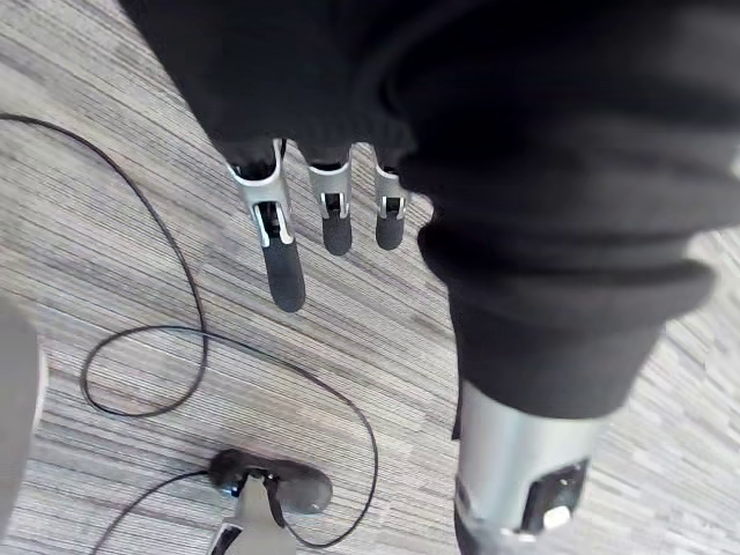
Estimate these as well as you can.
I want to know how far point [545, 382] is from the camera. Use cm. No need to be exact.

7 cm

Depth reading at point [571, 437] (cm)? No need to be exact.

7 cm

Length of the straight line joining point [545, 382] and point [420, 437] (cm)? No need to be exact.

71 cm

Would point [505, 286] be more than 10 cm from the camera in this shot?

no

Tell me the distance from the camera to point [717, 26]. Use cm. No need to be exact.

4 cm

Is the gap between the camera and point [199, 246] smaller than 24 cm?

no

Let me know the depth of point [420, 437]. Use cm. No need to be exact.

71 cm

